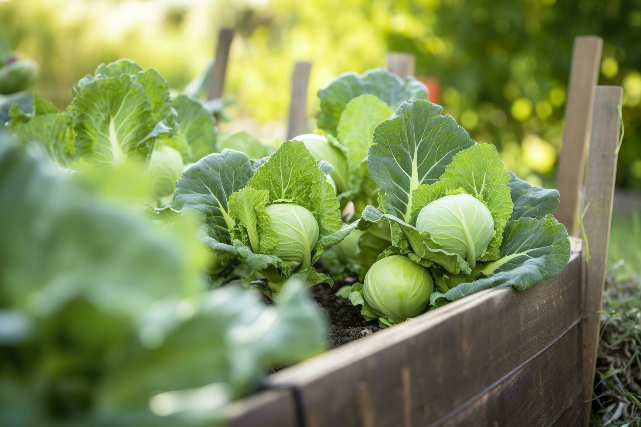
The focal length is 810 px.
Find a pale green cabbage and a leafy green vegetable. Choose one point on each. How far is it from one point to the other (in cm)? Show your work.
Pale green cabbage: at (293, 234), depth ≈ 150.8 cm
Leafy green vegetable: at (461, 207), depth ≈ 146.7 cm
Difference across the image ≈ 30.8 cm
Depth difference = 150.8 − 146.7 = 4.1 cm
Distance = √(difference across the image² + depth difference²) = √(30.8² + 4.1²) = 31.1 cm
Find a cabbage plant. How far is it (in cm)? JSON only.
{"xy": [121, 125], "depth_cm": 164.8}
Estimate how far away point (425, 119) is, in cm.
157.3
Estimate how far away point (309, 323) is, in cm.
102.3
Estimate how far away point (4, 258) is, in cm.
94.5
